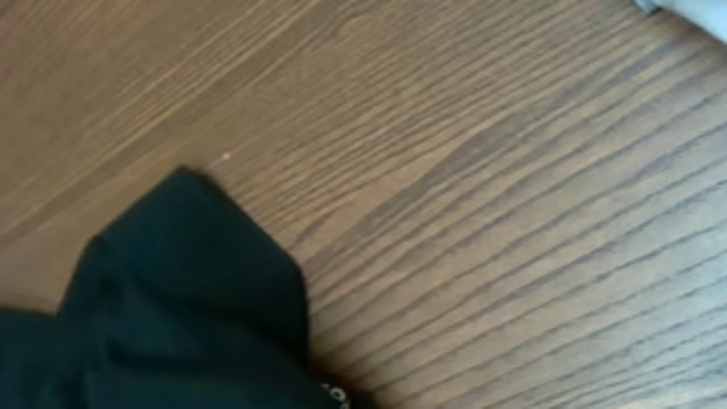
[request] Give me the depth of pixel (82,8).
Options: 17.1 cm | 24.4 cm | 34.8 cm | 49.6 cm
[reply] 49.6 cm
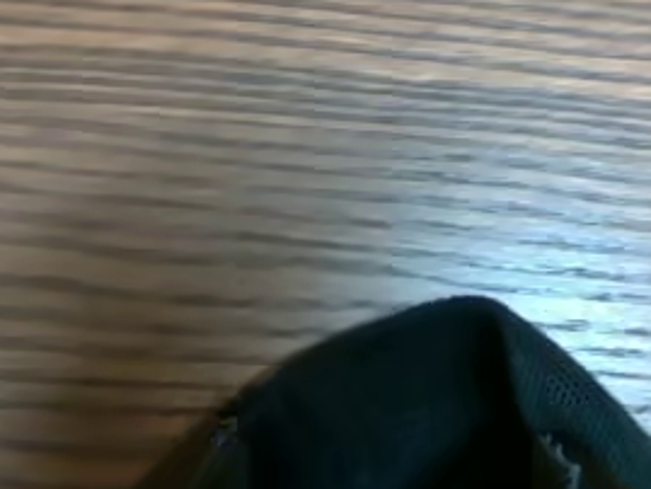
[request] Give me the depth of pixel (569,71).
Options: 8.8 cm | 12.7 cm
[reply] 12.7 cm
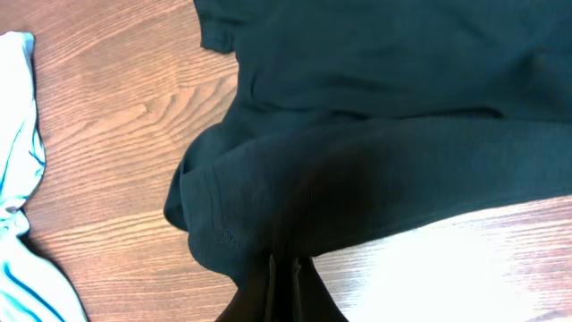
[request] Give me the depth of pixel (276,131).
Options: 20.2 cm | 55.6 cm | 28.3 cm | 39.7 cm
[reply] 28.3 cm
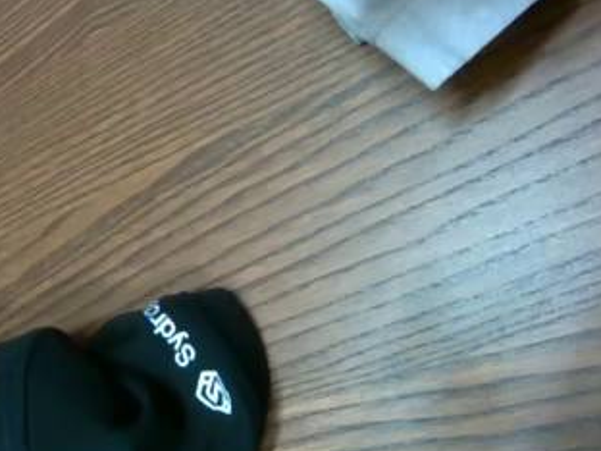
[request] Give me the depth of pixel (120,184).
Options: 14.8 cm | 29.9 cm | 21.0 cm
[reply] 29.9 cm
